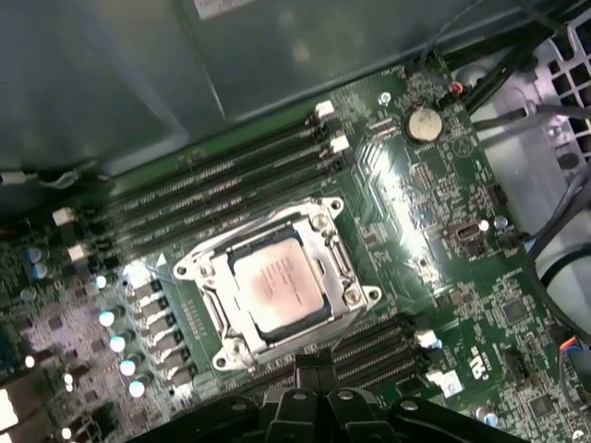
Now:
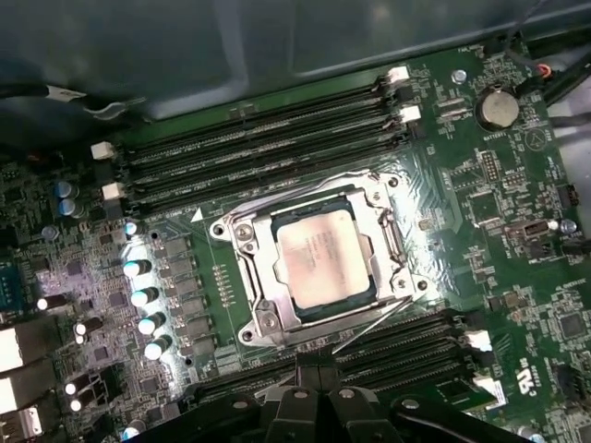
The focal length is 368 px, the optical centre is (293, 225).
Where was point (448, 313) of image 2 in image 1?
[398, 318]
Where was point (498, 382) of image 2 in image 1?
[453, 372]
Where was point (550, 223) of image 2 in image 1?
[481, 224]
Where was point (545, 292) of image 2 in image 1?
[486, 285]
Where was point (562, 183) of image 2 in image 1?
[491, 183]
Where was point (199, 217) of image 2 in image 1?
[163, 261]
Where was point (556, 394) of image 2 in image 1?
[506, 375]
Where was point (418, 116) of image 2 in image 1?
[346, 145]
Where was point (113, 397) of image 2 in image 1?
[107, 433]
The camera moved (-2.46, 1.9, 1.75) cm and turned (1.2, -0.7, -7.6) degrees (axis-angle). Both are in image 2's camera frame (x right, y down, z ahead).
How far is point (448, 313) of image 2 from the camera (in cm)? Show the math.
Same point in image 1: (398, 318)
Lens distortion: small
Without the rotation = (398, 318) rotated by (-1.2, 0.7, 7.6) degrees = (390, 340)
Shift in x = 390 - 448 = -58 px
Pixels from centre = 390 - 293 = 97 px
Depth = (focal length * move right - pixels from centre * move ahead) / shift = (368 * (-2.46) - 97 * 1.75) / (-58) = (-905.28 - 169.75) / (-58) = -1075.03 / (-58) = 18.5 cm
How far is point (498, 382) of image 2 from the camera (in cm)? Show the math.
Same point in image 1: (453, 372)
Lens distortion: small
Without the rotation = (453, 372) rotated by (-1.2, 0.7, 7.6) degrees = (438, 402)
Shift in x = 438 - 498 = -60 px
Pixels from centre = 438 - 293 = 145 px
Depth = (focal length * move right - pixels from centre * move ahead) / shift = (368 * (-2.46) - 145 * 1.75) / (-60) = (-905.28 - 253.75) / (-60) = -1159.03 / (-60) = 19.3 cm
